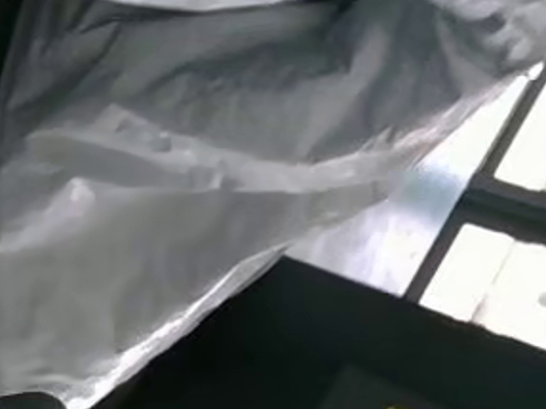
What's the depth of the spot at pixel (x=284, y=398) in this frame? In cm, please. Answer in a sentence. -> The distance between the lens and the spot at pixel (x=284, y=398) is 34.3 centimeters.
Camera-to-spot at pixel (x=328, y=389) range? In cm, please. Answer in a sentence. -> The picture puts the spot at pixel (x=328, y=389) at a depth of 34.2 centimeters.
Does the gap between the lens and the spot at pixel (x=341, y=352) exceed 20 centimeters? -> Yes
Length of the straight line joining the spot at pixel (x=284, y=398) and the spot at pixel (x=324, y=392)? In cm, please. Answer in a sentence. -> Going straight from the spot at pixel (x=284, y=398) to the spot at pixel (x=324, y=392) covers 1.7 centimeters.
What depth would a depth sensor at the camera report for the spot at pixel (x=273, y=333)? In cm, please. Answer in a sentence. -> From the lens, the spot at pixel (x=273, y=333) is about 36.0 centimeters away.
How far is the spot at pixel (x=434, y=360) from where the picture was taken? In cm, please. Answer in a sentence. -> The camera sees the spot at pixel (x=434, y=360) at a depth of 34.1 centimeters.
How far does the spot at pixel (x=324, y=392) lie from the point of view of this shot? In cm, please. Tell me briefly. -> The depth of the spot at pixel (x=324, y=392) is 34.1 centimeters.
